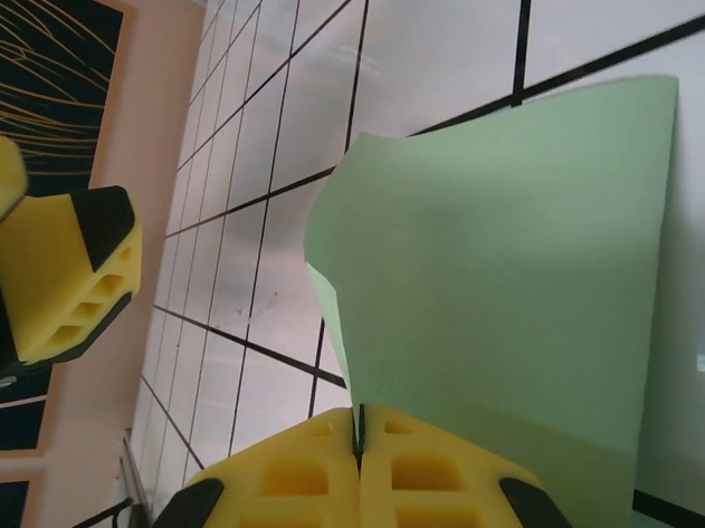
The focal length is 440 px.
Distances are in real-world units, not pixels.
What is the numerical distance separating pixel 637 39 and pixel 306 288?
16.8 cm

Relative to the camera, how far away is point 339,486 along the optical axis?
6.1cm

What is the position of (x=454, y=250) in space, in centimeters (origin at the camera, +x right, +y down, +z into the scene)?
(3.1, -0.4, 13.6)

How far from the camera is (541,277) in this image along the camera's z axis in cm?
11.2

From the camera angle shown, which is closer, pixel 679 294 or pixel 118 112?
pixel 679 294

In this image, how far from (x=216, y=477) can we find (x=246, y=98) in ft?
1.258

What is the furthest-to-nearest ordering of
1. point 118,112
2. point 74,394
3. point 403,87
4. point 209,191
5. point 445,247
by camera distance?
point 118,112 > point 74,394 > point 209,191 > point 403,87 > point 445,247

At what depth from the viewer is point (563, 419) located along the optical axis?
0.100 m

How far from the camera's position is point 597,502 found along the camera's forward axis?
92mm

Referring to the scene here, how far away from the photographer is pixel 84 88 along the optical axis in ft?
2.097

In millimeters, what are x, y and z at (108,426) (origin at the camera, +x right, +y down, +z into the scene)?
(-359, 240, 641)

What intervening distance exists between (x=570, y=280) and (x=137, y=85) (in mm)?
737

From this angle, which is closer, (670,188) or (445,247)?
(670,188)

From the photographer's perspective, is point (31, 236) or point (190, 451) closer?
point (31, 236)

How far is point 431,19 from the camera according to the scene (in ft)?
0.577

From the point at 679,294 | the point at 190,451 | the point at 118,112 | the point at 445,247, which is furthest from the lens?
the point at 118,112

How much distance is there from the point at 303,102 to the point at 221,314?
0.173m

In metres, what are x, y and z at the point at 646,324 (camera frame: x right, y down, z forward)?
(0.061, 0.013, 0.091)

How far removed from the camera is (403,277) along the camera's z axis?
0.466 ft

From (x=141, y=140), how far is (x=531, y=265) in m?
0.693

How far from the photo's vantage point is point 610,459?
92 mm

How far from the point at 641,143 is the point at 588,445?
6.8 cm

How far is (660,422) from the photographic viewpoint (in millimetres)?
87
